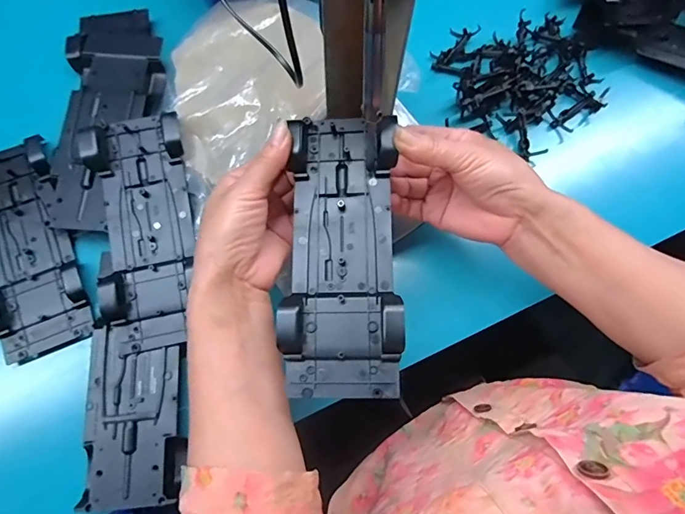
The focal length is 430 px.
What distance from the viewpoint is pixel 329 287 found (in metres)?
0.286

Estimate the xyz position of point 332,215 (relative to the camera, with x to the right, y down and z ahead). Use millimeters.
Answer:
(-7, -29, 298)

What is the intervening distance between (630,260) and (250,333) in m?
0.264

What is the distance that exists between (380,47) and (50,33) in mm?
677

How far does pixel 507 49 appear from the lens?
412 mm

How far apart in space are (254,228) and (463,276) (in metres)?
0.204

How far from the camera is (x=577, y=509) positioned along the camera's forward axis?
0.705 feet

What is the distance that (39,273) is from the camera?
35.8cm

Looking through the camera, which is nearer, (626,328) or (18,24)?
(626,328)

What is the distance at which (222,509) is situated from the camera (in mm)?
238

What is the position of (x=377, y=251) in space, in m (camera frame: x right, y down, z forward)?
(0.024, -0.004, 0.290)

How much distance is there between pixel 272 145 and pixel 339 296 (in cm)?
11.0

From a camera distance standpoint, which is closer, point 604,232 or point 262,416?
point 262,416

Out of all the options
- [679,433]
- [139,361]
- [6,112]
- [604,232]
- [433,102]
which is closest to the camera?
[679,433]

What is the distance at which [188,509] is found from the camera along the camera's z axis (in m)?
0.243

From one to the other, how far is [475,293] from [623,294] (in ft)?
0.379

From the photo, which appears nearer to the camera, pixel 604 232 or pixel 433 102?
pixel 604 232

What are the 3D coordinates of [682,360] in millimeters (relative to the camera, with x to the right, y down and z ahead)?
(235, 71, 294)

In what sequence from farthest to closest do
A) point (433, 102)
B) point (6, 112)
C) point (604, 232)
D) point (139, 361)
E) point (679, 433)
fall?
point (6, 112) > point (433, 102) > point (139, 361) > point (604, 232) > point (679, 433)

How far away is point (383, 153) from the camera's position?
289mm

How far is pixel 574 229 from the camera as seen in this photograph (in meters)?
0.295

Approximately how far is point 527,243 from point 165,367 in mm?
287

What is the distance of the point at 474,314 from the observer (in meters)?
0.372
